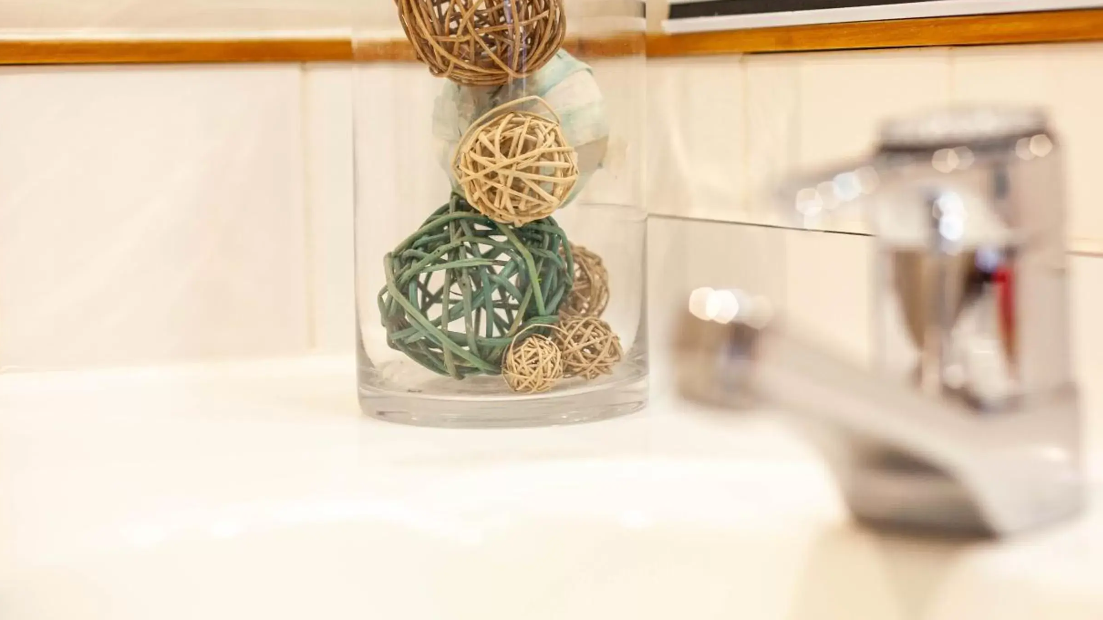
Need the closer of the green wicker ball at pixel (472, 288) and the chrome faucet to the camera. -> chrome faucet
Can you estimate how wide the green wicker ball at pixel (472, 288) actually is (cm)? Just the number. -> 8.6
Do you think the brown wicker ball at pixel (479, 4) or the faucet spout is closer to the camera? -> faucet spout
How long do you think the faucet spout is (cm)? Just the number. -> 14.8
Is the width of the faucet spout above 2 cm? Answer yes or no. -> yes
In three-dimensional space, how far apart are the faucet spout at pixel (888, 427) and the green wicker ball at pixel (472, 288) (cm)? Just the number. -> 25.5
